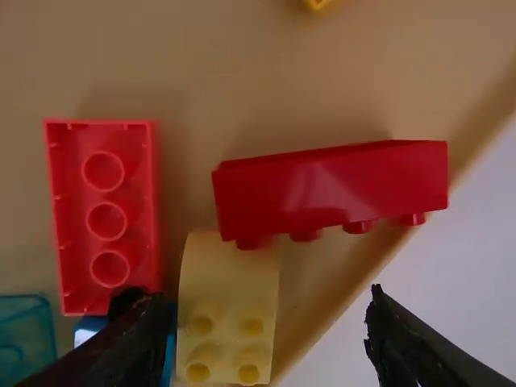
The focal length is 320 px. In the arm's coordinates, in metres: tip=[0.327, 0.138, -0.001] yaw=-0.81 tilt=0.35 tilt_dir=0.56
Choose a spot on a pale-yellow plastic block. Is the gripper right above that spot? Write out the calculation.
Pale-yellow plastic block: at (228, 293)
Where the gripper would land: (265, 303)
Gap right in the picture ≈ -0.012 m
Gap up in the picture ≈ 0.003 m
Picture right, in the arm's axes = (cos(yaw), sin(yaw)) = (cos(-0.81), sin(-0.81)) = (0.689, -0.724)
Picture up, in the arm's axes = (-sin(yaw), cos(yaw)) = (0.724, 0.689)
Move = gap right × picture right + gap up × picture up = -0.012 × (0.689, -0.724) + 0.003 × (0.724, 0.689) = (-0.006, 0.011) m
Target = tip + move = (0.327, 0.138) + (-0.006, 0.011) = (0.321, 0.149) m
Length of the move = √((-0.006)² + 0.011²) = 0.013 m
Lined up (within 0.02 m)? 0.013 < 0.02, so yes
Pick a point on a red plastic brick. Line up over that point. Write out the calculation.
Red plastic brick: at (334, 186)
Where the gripper would land: (265, 303)
Gap right in the picture ≈ 0.018 m
Gap up in the picture ≈ 0.038 m
Picture right, in the arm's axes = (cos(yaw), sin(yaw)) = (cos(-0.81), sin(-0.81)) = (0.689, -0.724)
Picture up, in the arm's axes = (-sin(yaw), cos(yaw)) = (0.724, 0.689)
Move = gap right × picture right + gap up × picture up = 0.018 × (0.689, -0.724) + 0.038 × (0.724, 0.689) = (0.040, 0.013) m
Target = tip + move = (0.327, 0.138) + (0.040, 0.013) = (0.367, 0.151) m
Length of the move = √(0.040² + 0.013²) = 0.042 m
Already lined up (within 0.02 m)? 0.042 ≥ 0.02, so no
